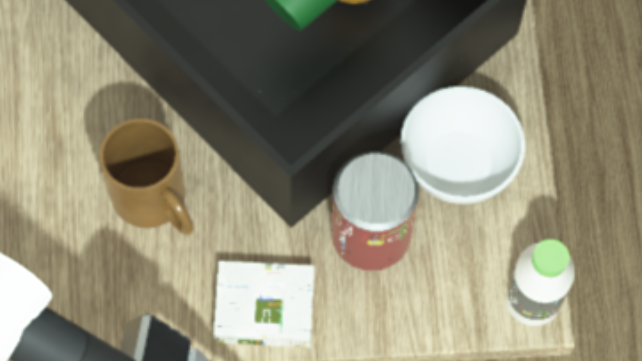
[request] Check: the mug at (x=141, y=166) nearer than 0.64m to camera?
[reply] no
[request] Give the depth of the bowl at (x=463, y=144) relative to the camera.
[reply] 1.53m
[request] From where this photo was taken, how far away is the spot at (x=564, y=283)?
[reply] 1.39m
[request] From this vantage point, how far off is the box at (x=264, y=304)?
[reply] 1.44m
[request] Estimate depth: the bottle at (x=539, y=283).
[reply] 1.39m
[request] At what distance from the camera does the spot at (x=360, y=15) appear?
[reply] 1.58m
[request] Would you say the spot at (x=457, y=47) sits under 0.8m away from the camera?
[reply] no
